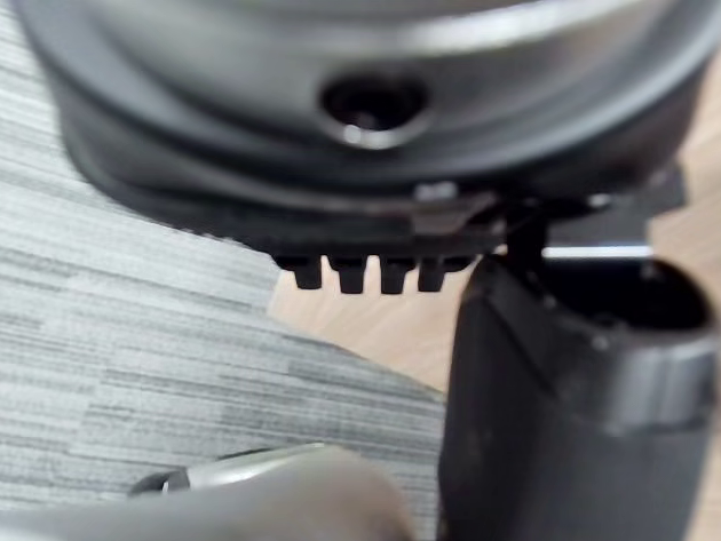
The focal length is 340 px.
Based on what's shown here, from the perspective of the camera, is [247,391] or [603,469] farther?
[247,391]

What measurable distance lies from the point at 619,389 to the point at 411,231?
36mm

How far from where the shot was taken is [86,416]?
434 millimetres

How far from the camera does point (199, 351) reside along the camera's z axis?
51.7 cm

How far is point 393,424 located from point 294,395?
17.3 centimetres

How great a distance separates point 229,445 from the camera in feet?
1.526

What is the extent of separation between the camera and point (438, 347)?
425 mm

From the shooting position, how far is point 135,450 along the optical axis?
431 mm

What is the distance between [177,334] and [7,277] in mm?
230

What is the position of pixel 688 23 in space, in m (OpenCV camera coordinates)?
(0.044, -0.033, 0.044)

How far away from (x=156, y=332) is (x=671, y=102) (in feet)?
1.938

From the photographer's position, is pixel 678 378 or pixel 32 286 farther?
pixel 32 286

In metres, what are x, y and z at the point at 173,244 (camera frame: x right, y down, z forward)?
(-0.310, -0.041, 0.584)

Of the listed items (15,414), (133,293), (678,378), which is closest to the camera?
(678,378)

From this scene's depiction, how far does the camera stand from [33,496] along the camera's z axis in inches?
14.81

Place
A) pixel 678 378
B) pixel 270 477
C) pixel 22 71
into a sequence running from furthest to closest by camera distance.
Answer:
pixel 22 71 → pixel 270 477 → pixel 678 378

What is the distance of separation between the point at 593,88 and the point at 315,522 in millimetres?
87

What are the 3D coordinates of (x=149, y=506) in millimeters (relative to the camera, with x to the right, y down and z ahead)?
(-39, 43, 61)

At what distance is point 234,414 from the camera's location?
48.7cm

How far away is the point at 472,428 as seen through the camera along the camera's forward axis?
0.053 m

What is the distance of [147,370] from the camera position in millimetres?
483

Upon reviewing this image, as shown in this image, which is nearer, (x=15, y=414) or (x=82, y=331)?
(x=15, y=414)

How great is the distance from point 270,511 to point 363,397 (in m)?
0.533
